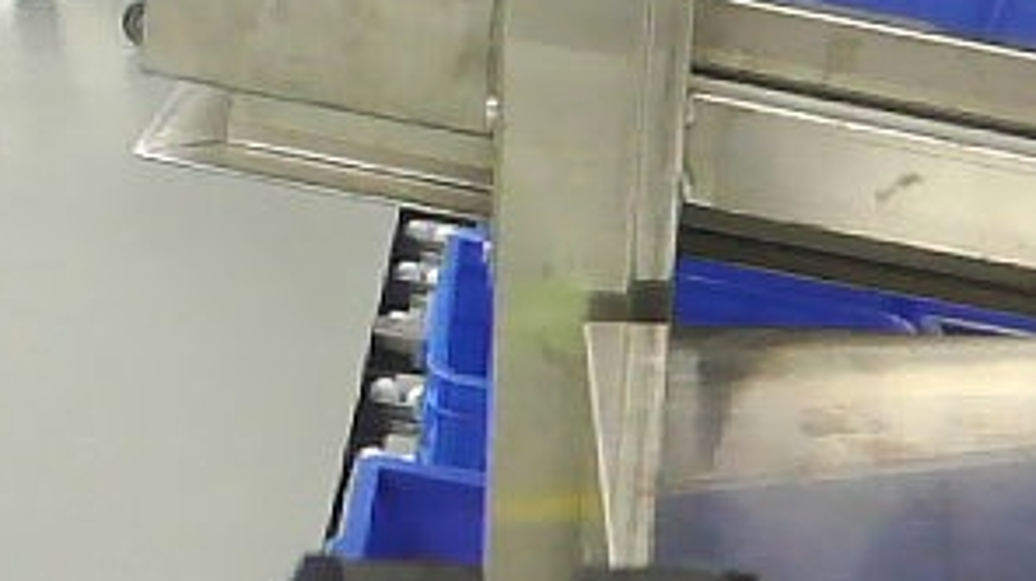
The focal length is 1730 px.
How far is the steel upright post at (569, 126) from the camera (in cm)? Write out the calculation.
Physical size: about 6.1 cm
Opposite edges: (494, 122), (680, 132)
Size in pixels = sqrt((680 - 494)^2 + (132 - 122)^2) = 186 px
Distance = focal length * physical size / size in pixels = 1730 * 6.1 / 186 = 56.7 cm
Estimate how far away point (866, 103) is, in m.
0.611
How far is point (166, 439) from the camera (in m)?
2.070
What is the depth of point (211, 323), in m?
2.421
